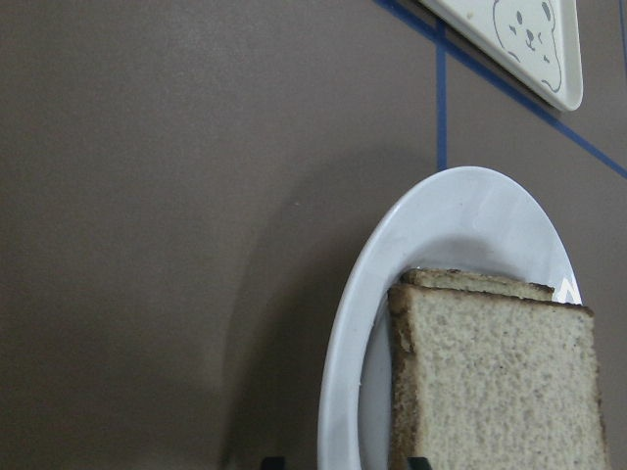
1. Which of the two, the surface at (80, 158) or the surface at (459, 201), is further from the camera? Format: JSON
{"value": "surface at (459, 201)"}
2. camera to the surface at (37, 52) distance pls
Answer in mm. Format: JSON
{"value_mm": 133}
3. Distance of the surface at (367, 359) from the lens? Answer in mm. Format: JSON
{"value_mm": 182}
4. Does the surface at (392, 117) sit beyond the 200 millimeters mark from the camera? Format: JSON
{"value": true}
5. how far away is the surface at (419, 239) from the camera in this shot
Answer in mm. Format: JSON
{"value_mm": 191}
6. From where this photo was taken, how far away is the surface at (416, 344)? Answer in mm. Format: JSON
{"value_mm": 179}
